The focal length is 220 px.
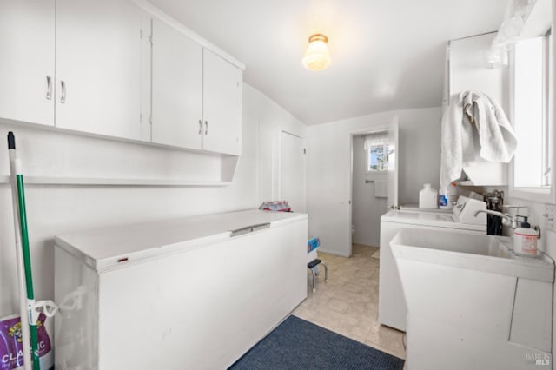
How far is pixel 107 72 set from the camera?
50.5 inches

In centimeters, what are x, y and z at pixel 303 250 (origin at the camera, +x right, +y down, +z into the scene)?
(26, 66, 220)

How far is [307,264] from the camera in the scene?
2.48 meters

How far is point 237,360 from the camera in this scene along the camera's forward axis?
4.85ft

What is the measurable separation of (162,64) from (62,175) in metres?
0.94

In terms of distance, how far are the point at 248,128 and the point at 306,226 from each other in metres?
1.34

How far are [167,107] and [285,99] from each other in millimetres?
1800

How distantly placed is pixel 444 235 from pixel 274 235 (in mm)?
1203

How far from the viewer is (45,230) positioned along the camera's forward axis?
1.25 metres

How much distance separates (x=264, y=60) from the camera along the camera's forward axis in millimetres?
2117

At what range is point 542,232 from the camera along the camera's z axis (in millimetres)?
1039

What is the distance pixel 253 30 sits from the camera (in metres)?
1.69

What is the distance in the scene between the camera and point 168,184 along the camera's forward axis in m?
1.72

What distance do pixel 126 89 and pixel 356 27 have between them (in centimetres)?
164

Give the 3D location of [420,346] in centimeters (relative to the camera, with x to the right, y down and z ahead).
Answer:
(73, 84, 114)

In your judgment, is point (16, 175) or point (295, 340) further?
point (295, 340)

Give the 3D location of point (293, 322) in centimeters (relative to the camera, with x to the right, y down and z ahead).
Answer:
(13, 119, 190)

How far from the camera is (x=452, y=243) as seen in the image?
1.48 m

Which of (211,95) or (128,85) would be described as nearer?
(128,85)

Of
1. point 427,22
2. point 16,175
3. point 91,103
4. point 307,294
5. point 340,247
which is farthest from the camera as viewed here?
point 340,247

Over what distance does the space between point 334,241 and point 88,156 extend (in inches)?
133

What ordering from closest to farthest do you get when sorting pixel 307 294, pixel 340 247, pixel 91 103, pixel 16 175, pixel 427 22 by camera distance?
pixel 16 175 → pixel 91 103 → pixel 427 22 → pixel 307 294 → pixel 340 247

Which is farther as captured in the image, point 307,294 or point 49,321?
point 307,294
